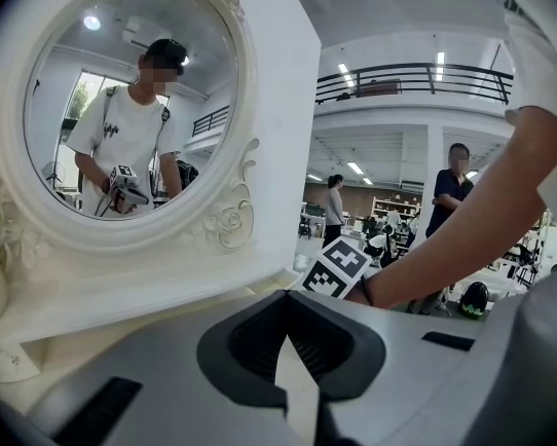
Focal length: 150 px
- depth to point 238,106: 32.5 centimetres.
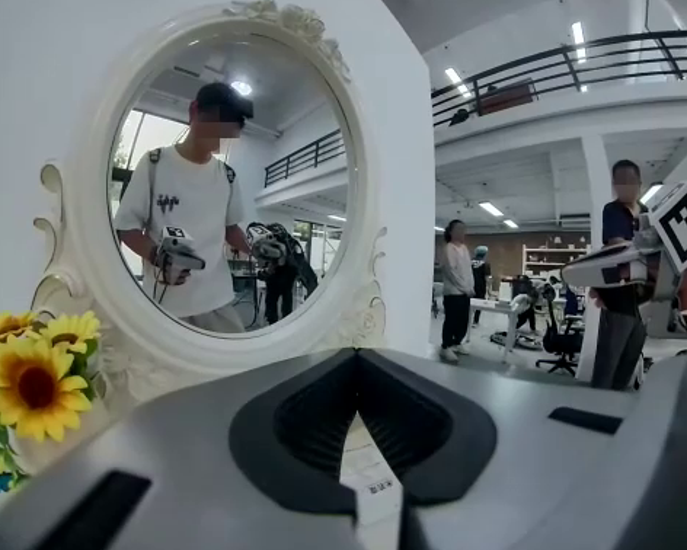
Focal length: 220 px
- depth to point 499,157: 200.2 centimetres.
